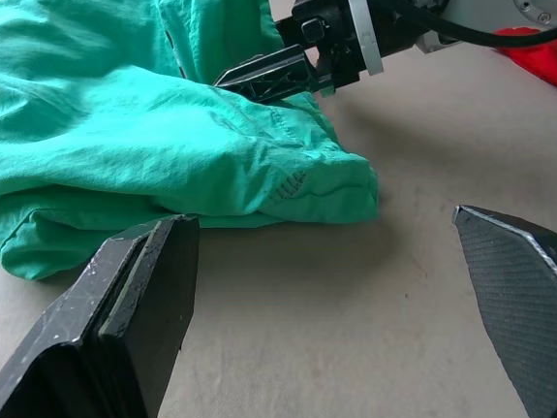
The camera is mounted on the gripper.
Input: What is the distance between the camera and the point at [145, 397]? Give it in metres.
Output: The camera is 0.065 m from the point at [145, 397].
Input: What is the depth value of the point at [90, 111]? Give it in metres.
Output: 0.186 m.
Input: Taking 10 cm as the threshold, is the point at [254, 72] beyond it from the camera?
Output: yes
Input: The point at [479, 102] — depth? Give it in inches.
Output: It's roughly 12.7 in from the lens.
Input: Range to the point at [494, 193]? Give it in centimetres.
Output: Looks like 24.9 cm.
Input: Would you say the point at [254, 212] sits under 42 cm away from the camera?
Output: yes
